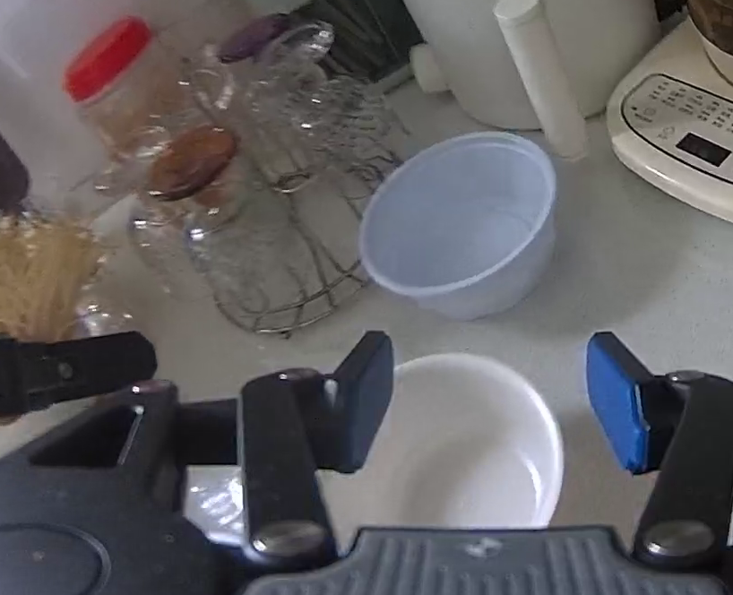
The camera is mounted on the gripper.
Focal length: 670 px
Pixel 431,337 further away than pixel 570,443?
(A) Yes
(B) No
A
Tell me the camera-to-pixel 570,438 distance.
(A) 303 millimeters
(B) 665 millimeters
A
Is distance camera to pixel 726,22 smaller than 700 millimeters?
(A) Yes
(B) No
A
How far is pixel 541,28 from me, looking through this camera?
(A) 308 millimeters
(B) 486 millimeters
A
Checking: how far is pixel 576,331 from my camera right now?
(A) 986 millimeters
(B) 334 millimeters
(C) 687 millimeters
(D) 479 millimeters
B
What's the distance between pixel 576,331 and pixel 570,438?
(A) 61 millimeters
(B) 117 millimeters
A
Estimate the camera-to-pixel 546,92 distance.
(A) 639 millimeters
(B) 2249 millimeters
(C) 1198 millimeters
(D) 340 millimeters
D
